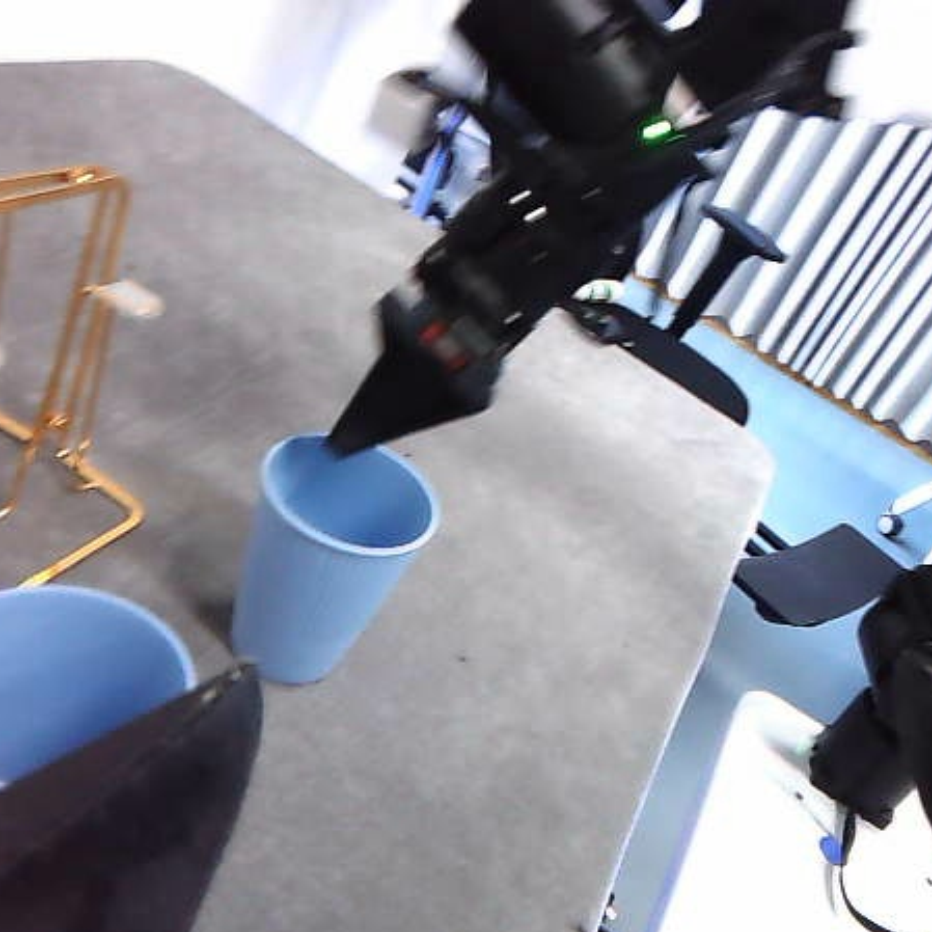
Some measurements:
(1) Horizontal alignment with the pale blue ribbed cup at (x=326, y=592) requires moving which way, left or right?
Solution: left
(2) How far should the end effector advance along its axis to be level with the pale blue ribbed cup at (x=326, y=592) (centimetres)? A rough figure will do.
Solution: 27cm
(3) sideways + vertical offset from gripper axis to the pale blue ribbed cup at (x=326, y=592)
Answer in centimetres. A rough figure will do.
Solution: 12cm left / 12cm down
